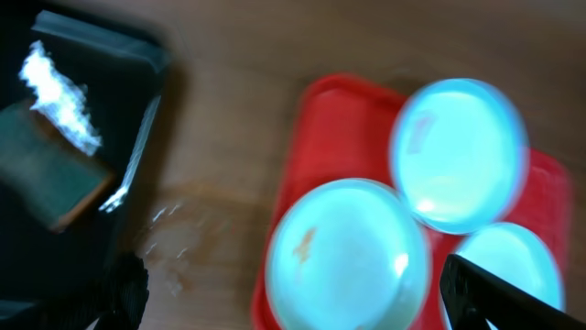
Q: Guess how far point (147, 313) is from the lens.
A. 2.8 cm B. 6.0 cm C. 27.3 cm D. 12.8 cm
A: C.
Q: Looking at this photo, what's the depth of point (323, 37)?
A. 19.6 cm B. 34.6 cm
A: B.
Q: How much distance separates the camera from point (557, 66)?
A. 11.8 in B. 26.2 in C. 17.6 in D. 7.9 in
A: C.
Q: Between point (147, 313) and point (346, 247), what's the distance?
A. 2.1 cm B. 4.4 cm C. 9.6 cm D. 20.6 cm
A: D.
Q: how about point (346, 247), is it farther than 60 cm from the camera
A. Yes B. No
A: B.
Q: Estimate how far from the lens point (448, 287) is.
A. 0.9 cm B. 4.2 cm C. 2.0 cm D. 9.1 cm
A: D.
